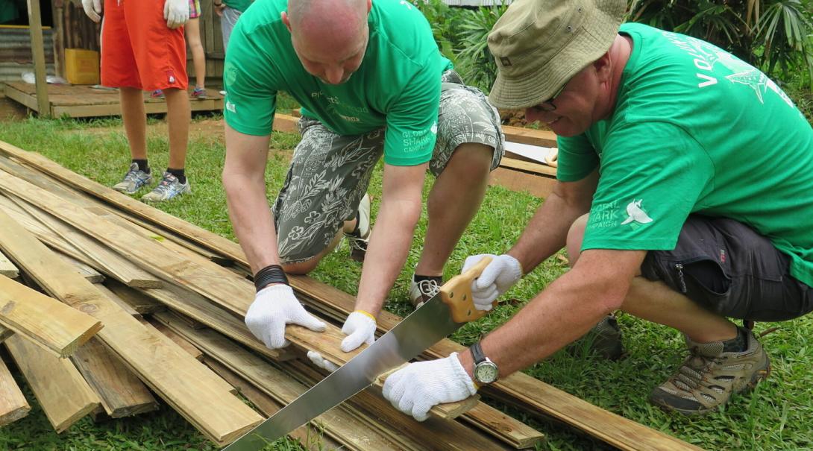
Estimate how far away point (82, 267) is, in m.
3.24
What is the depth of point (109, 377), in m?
2.47
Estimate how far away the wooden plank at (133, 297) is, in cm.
311.7
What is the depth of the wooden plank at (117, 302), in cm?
302.9
